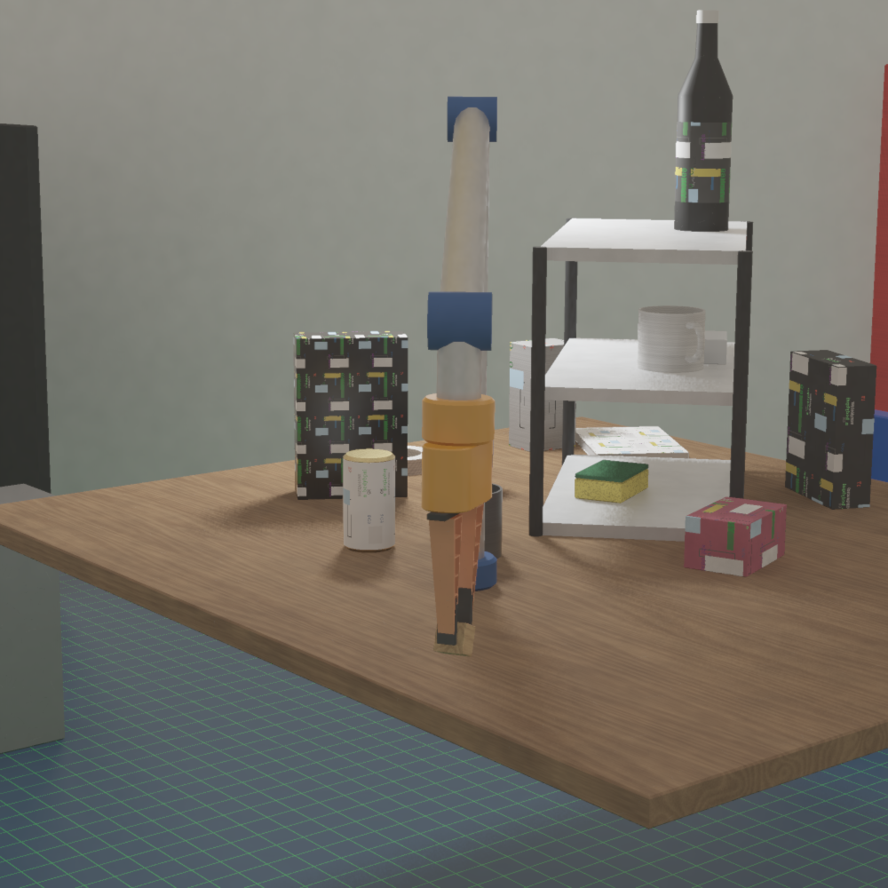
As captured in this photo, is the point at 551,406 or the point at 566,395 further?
the point at 551,406

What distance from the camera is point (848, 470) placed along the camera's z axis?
2.673 metres

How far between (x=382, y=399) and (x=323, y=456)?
11.6 cm

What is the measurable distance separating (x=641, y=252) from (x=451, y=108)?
34.9 centimetres

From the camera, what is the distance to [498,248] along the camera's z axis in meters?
5.817

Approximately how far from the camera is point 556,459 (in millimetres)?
3003

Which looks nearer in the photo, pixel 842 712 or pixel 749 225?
pixel 842 712

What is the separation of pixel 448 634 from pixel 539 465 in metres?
0.747

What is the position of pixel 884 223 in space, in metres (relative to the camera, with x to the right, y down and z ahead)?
(1.308, -0.655, 5.715)

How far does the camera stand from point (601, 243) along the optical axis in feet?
8.204

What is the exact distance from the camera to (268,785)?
12.450 feet

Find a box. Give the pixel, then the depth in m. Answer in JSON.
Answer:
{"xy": [715, 347], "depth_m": 2.672}

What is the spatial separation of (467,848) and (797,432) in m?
1.147

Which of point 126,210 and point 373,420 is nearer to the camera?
point 373,420

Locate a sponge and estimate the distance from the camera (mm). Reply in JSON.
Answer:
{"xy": [611, 481], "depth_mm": 2634}

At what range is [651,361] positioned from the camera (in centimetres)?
261.2

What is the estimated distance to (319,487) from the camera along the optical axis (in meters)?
2.721

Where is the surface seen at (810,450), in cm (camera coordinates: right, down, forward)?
(51.9, 0.9, 273.2)

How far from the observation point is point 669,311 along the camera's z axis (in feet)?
8.775
